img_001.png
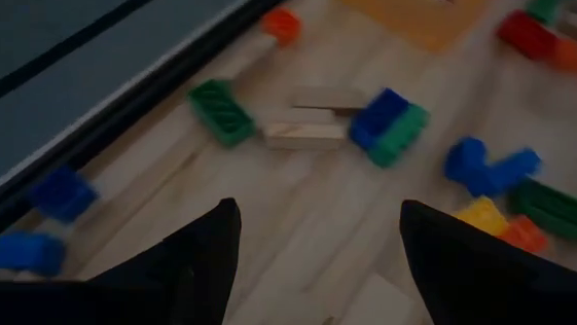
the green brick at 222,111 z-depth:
306 millimetres
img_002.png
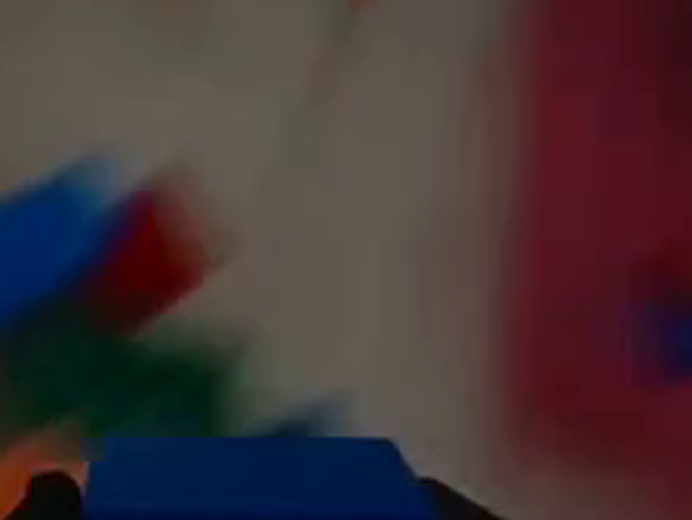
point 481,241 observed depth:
423 millimetres
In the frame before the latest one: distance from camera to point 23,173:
262 millimetres
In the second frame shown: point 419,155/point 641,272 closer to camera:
point 419,155
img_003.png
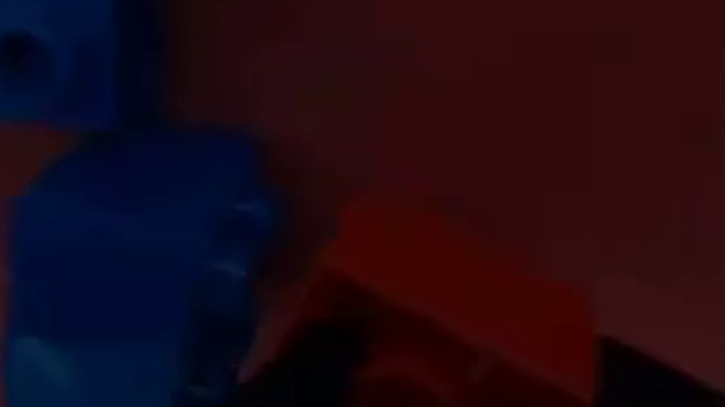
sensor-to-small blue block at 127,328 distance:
94 millimetres
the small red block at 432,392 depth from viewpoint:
98 millimetres
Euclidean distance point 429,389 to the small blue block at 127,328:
34 millimetres
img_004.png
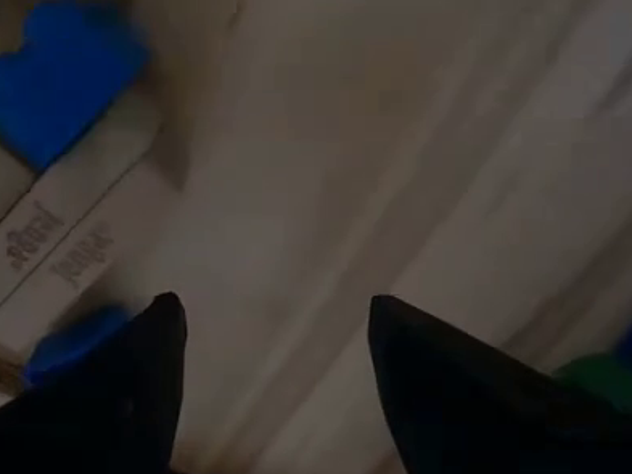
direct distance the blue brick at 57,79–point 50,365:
96 millimetres
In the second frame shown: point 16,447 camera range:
219 millimetres
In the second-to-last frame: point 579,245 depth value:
119 millimetres
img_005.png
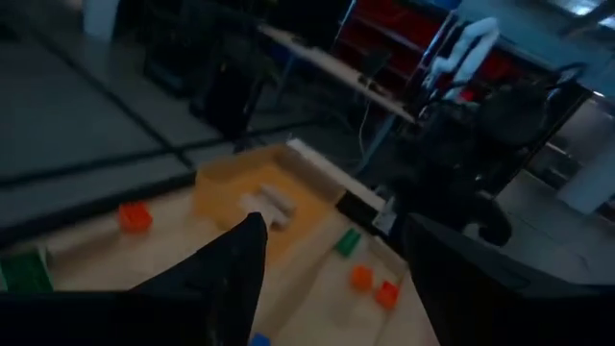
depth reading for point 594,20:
3325 millimetres
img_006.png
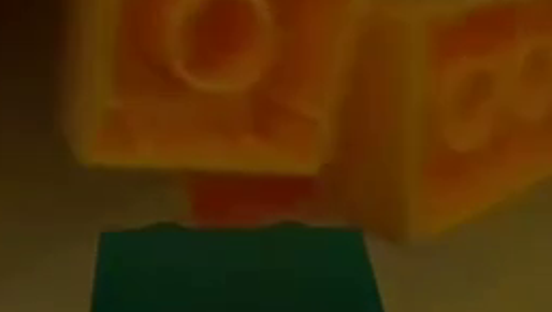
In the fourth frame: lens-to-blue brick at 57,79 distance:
107 millimetres
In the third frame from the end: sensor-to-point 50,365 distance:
158 millimetres
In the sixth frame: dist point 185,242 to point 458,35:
44 millimetres
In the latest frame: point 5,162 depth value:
119 millimetres
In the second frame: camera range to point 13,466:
214 millimetres
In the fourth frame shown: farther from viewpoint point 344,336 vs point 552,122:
point 344,336
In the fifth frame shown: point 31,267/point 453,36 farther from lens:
point 453,36
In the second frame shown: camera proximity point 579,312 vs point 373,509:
point 373,509
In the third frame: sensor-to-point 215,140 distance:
113 millimetres
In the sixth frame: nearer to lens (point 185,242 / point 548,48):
point 185,242
